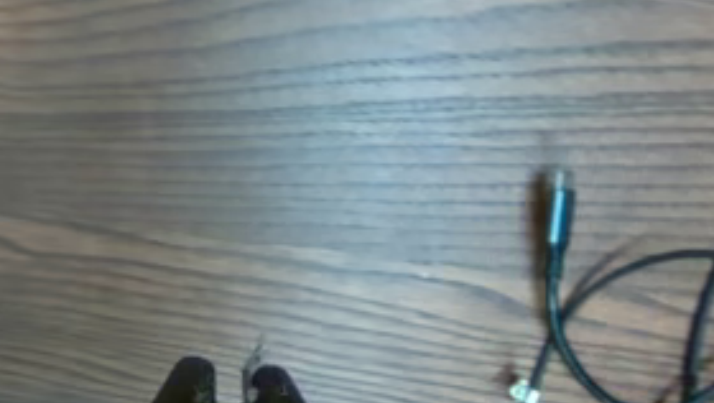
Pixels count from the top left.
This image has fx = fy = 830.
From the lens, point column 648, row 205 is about 35.8 cm away.
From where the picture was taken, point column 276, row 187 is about 33.3 cm away.
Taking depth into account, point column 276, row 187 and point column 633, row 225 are 14.6 cm apart.
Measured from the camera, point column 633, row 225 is 35.8 cm away.
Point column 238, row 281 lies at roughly 33.4 cm from the camera.
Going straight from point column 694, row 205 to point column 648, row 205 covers 1.9 cm.
